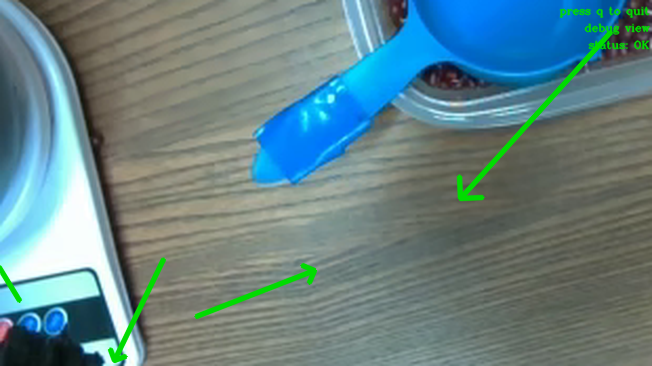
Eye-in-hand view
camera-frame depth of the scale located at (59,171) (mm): 347
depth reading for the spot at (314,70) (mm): 343
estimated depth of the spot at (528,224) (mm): 338
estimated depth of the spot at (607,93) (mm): 260
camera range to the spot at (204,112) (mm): 356
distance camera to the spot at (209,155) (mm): 359
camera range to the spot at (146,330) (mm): 379
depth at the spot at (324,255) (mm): 357
